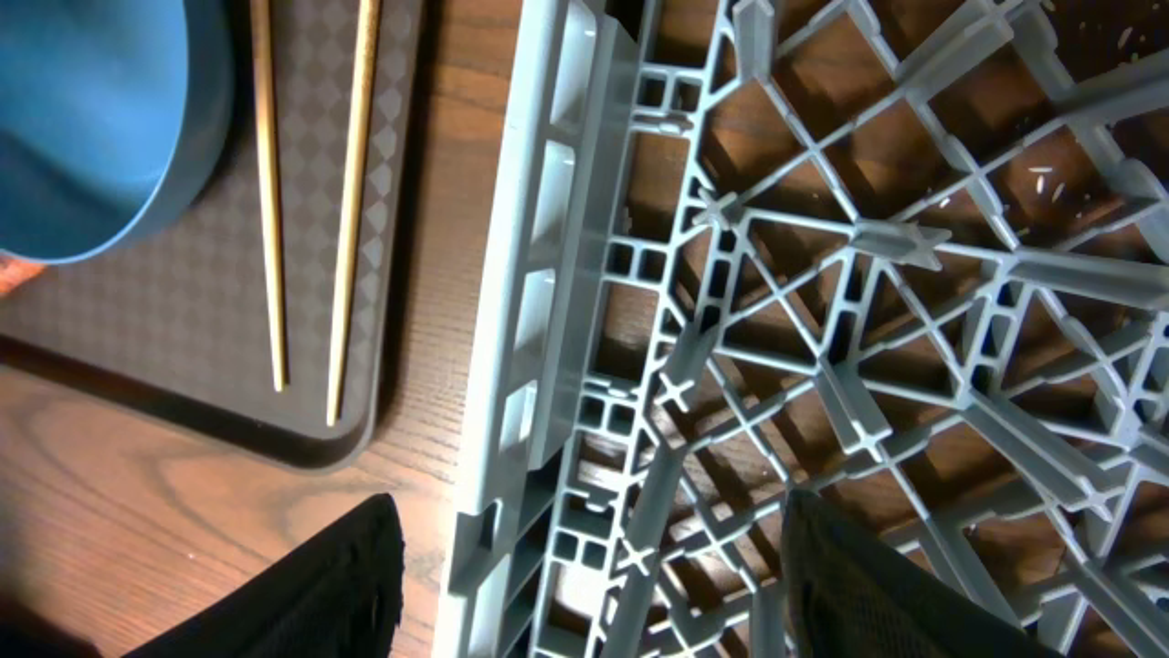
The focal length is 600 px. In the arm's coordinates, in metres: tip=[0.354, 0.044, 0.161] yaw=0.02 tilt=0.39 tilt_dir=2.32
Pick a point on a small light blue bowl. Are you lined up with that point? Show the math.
Small light blue bowl: pixel (115, 64)
Spot straight below the gripper: (666, 385)
Offset right in the picture ≈ -0.306 m
Offset up in the picture ≈ 0.141 m
Picture right, in the arm's axes = (cos(yaw), sin(yaw)) = (cos(0.02), sin(0.02)) = (1.000, 0.020)
Picture up, in the arm's axes = (-sin(yaw), cos(yaw)) = (-0.020, 1.000)
Move = offset right × picture right + offset up × picture up = -0.306 × (1.000, 0.020) + 0.141 × (-0.020, 1.000) = (-0.309, 0.135) m
Target = tip + move = (0.354, 0.044) + (-0.309, 0.135) = (0.045, 0.179) m
Distance to move = √((-0.309)² + 0.135²) = 0.337 m
Lined up (within 0.02 m)? 0.337 ≥ 0.02, so no
